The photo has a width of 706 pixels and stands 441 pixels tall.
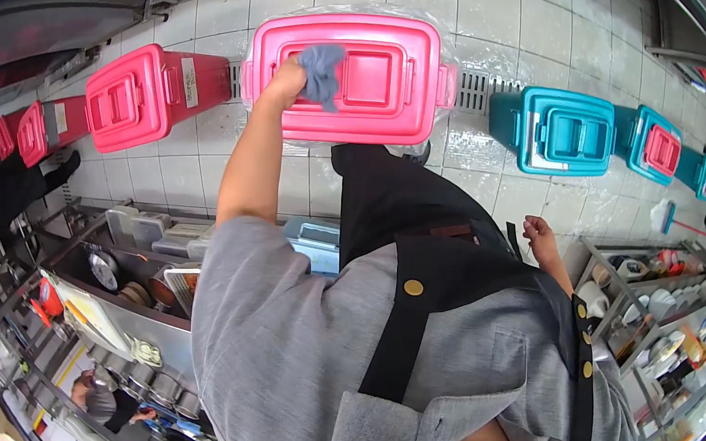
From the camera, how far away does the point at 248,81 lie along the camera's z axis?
24.68 inches

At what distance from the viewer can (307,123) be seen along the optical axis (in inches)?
25.66

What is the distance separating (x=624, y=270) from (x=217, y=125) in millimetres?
2264

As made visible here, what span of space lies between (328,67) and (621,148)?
44.35 inches

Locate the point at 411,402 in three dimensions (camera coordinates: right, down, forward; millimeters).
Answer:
(36, 117, 153)

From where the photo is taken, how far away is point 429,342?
19.7cm

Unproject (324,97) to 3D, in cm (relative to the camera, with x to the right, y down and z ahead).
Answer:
(-5.3, -22.8, 49.6)

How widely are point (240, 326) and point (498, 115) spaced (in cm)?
119.2

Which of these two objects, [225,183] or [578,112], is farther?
[578,112]

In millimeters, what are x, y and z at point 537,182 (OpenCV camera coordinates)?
(904, -184, 1191)

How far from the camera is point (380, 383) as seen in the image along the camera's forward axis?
15.9 centimetres

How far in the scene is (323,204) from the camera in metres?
1.351

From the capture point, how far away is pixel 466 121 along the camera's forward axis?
3.703 ft

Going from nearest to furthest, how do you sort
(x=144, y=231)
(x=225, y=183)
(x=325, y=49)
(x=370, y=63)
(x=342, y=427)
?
(x=342, y=427), (x=225, y=183), (x=325, y=49), (x=370, y=63), (x=144, y=231)

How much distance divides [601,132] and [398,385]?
1.033 meters

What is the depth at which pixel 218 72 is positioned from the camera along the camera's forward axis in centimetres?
105.8

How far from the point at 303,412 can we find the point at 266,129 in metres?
0.370

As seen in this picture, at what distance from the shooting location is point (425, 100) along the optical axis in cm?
61.2

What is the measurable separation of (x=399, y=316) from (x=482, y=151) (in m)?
1.193

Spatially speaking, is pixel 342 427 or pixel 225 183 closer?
pixel 342 427

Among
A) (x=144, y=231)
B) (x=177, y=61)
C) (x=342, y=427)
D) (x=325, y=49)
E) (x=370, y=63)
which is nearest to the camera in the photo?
(x=342, y=427)

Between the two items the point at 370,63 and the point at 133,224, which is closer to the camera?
the point at 370,63

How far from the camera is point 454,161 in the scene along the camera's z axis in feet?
3.983
